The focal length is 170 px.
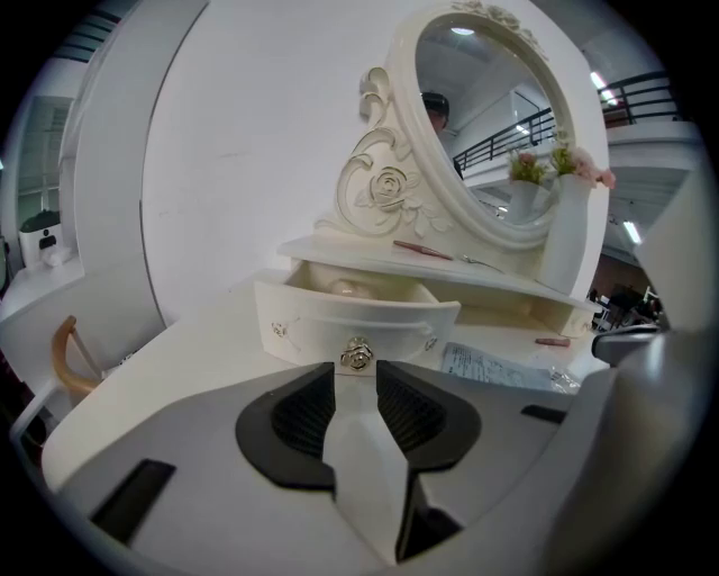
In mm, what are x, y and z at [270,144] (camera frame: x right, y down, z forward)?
(-162, -257, 235)

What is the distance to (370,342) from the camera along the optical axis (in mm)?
125

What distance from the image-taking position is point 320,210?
0.894ft

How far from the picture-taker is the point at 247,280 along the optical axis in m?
0.28

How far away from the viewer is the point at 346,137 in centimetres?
22.7

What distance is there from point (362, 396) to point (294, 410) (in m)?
0.08

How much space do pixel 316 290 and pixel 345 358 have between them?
0.10 meters

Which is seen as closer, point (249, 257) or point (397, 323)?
point (397, 323)

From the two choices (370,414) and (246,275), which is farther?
(246,275)

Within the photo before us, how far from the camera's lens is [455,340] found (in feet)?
0.68

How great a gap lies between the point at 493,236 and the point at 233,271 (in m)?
0.54

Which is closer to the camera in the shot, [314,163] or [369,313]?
[369,313]

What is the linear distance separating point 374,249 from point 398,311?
0.13m

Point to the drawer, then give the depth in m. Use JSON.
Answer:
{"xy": [336, 320], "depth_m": 0.118}

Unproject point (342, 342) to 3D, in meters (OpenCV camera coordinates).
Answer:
(-0.013, 0.044, 0.125)

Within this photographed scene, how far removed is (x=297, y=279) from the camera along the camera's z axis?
163 millimetres

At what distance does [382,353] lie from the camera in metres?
0.13

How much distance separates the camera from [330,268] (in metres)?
0.19
